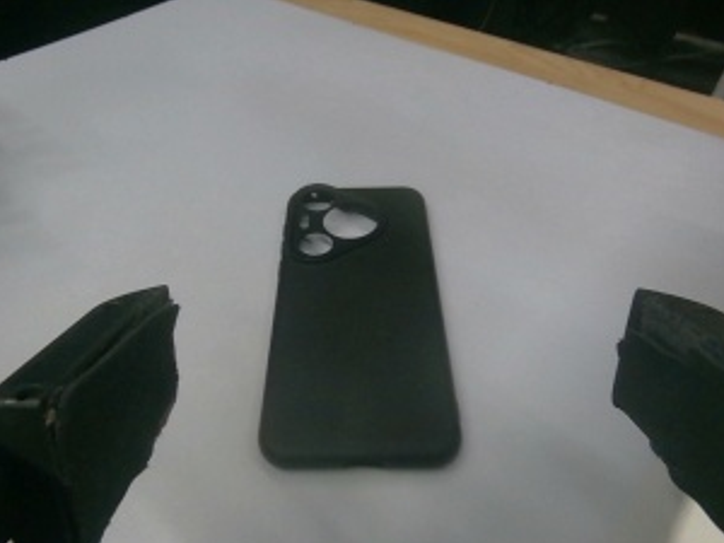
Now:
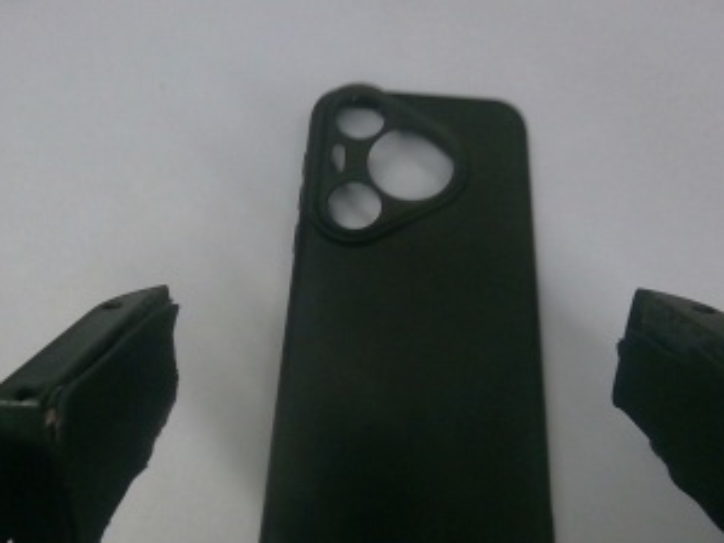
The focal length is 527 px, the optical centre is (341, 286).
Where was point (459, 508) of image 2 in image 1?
[391, 397]
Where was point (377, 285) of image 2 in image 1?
[331, 284]
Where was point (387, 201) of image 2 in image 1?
[336, 240]
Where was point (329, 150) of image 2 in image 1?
[299, 219]
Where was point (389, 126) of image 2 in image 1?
[336, 204]
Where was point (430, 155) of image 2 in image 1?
[365, 220]
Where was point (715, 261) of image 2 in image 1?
[555, 262]
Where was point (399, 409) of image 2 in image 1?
[348, 347]
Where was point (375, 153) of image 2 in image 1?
[327, 218]
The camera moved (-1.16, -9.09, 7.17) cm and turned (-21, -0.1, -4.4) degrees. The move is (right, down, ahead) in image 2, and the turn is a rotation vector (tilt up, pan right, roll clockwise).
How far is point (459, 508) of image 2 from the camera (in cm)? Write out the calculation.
Match in image 1: (391, 397)
Lens distortion: small
Without the rotation = (391, 397) rotated by (21, 0.1, 4.4) degrees = (390, 205)
Shift in y = 205 - 508 = -303 px
Pixels from centre = 205 - 286 = -81 px
Depth = (focal length * move down - pixels from centre * move ahead) / shift = (527 * (-9.09) - (-81) * 7.17) / (-303) = (-4790.43 - (-580.77)) / (-303) = -4209.66 / (-303) = 13.9 cm
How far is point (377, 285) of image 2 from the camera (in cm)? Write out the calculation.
Match in image 1: (331, 284)
Lens distortion: small
Without the rotation = (331, 284) rotated by (21, 0.1, 4.4) degrees = (339, 81)
Shift in y = 81 - 285 = -204 px
Pixels from centre = 81 - 286 = -205 px
Depth = (focal length * move down - pixels from centre * move ahead) / shift = (527 * (-9.09) - (-205) * 7.17) / (-204) = (-4790.43 - (-1469.85)) / (-204) = -3320.58 / (-204) = 16.3 cm
